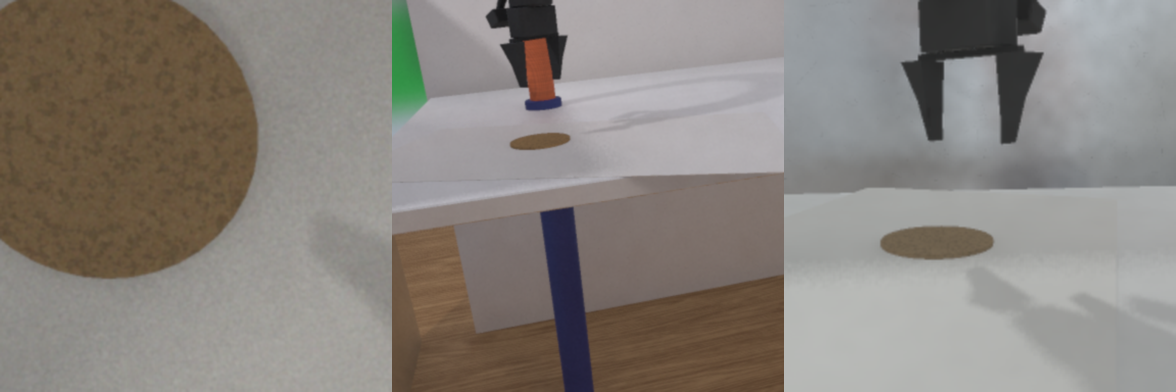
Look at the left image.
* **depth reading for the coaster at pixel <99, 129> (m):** 0.192
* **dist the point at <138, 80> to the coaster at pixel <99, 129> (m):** 0.021
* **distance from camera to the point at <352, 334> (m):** 0.233
